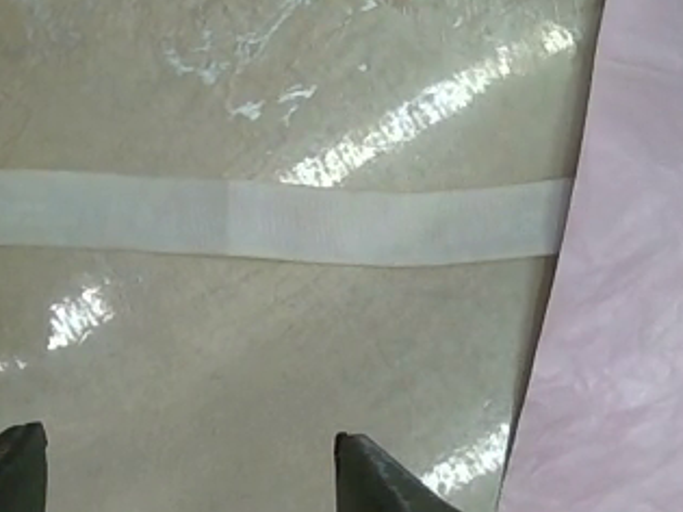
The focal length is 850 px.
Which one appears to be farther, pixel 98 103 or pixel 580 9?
pixel 580 9

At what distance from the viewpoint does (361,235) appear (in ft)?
0.939

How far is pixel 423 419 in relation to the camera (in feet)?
0.935

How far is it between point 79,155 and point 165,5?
0.058 meters

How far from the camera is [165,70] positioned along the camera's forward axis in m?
0.281

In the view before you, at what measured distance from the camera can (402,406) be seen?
0.933ft

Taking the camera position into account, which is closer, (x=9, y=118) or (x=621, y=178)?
(x=9, y=118)

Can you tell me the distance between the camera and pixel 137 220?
0.275m

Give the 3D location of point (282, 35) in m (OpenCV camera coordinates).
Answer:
(-0.020, -0.073, 0.288)

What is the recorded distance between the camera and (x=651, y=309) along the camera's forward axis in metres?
0.297

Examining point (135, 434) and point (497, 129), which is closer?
point (135, 434)

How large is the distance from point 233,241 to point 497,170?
0.092 m

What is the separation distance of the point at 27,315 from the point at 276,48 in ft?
0.399

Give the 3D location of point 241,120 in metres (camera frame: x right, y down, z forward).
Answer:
(-0.034, -0.045, 0.284)

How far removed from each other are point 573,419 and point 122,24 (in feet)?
0.657

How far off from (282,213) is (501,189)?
74mm

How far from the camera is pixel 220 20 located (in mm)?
285

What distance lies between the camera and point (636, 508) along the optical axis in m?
0.293

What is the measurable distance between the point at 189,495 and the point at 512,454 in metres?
0.109

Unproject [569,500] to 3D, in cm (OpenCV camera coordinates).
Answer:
(7.6, 8.2, 29.0)

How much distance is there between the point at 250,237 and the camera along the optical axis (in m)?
0.279
